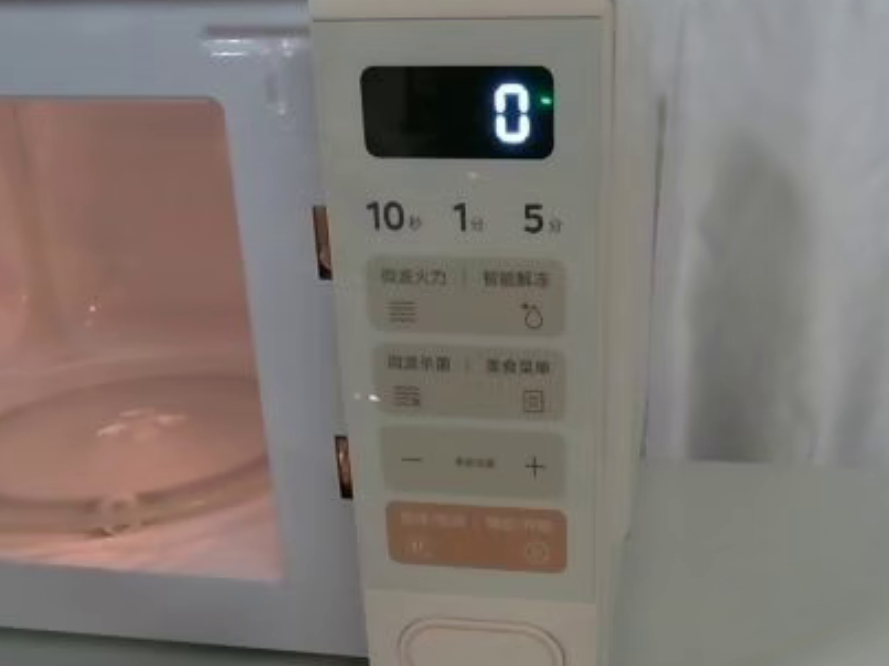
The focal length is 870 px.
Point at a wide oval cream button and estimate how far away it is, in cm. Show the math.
Location: (453, 653)
Opposite edges: (399, 648), (564, 661)
Span in the image = √((564 - 399)² + (661 - 648)²) = 166 px
Actual span ≈ 5.7 cm
Distance = focal length · actual span / span in the image = 870 · 5.7 / 166 = 29.9 cm
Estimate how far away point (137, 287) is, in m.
0.58
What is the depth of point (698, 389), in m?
0.62
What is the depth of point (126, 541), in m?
0.36
